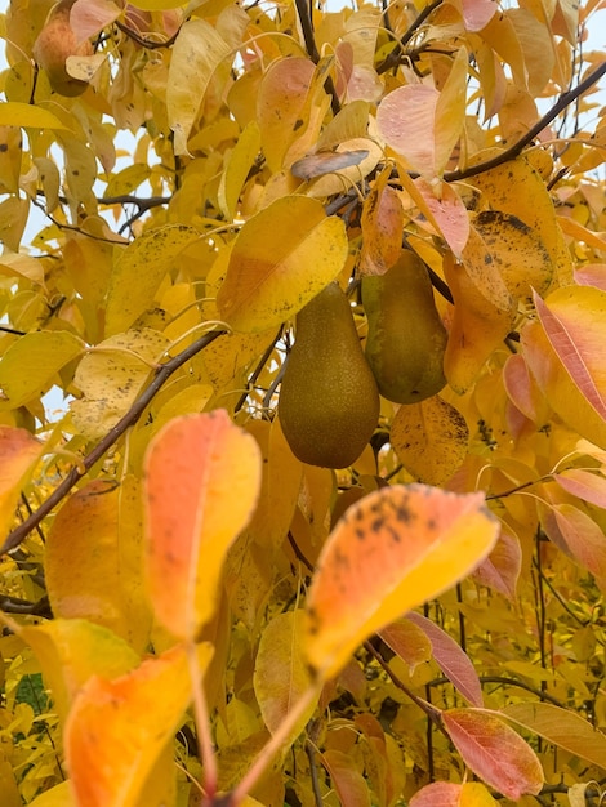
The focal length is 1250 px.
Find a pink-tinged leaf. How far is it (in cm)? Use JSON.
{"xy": [196, 513], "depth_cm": 41.3}
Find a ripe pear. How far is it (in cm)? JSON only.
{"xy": [328, 386], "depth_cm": 75.4}
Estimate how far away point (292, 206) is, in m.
0.654
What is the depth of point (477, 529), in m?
0.399
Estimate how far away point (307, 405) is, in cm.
75.1
